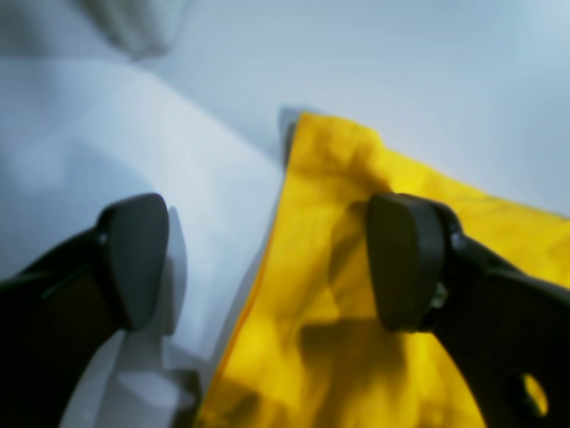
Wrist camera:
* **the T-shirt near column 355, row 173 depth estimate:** 12.2 cm
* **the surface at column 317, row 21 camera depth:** 13.4 cm
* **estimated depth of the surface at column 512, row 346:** 6.2 cm
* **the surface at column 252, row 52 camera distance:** 12.7 cm
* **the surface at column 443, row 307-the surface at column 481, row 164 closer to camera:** the surface at column 443, row 307
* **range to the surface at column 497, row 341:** 6.5 cm
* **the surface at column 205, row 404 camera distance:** 10.9 cm
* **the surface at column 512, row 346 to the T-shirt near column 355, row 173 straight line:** 7.4 cm
